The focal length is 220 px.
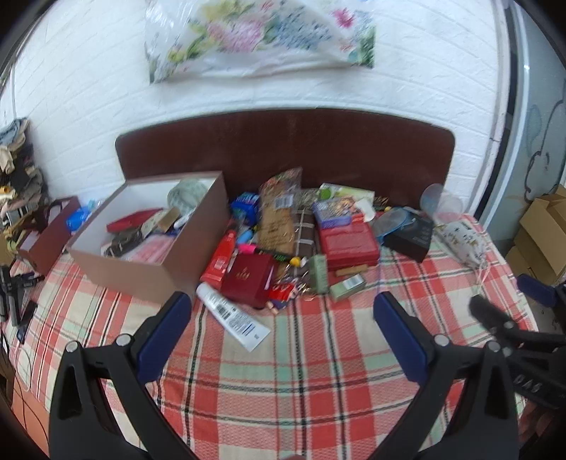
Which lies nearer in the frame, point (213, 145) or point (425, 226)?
point (425, 226)

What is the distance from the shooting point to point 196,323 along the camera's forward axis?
30.2 centimetres

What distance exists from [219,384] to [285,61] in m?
0.54

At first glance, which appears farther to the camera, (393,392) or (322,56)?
(322,56)

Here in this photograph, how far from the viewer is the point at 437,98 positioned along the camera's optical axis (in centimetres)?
35.4

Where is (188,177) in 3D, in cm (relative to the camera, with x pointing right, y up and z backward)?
(-21.6, 12.2, -45.1)

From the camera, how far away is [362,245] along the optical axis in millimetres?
364

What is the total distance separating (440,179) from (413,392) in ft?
1.62

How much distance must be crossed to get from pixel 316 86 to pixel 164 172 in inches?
15.68

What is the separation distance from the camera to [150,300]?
0.32 metres

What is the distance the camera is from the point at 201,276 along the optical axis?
0.35 meters

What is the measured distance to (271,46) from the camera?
0.28m

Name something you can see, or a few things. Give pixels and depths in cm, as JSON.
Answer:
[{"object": "barcode", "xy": [221, 309], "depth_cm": 31.0}, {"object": "dark red square gift box", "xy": [249, 280], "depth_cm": 31.8}, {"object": "tall crinkly snack packet", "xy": [279, 209], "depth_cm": 40.9}]

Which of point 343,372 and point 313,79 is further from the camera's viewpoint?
point 313,79

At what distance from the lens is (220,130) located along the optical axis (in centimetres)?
40.2

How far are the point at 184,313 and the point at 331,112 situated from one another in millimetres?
419

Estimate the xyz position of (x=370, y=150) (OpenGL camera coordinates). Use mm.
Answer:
(189, 174, -421)

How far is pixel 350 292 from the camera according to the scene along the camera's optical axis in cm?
32.9
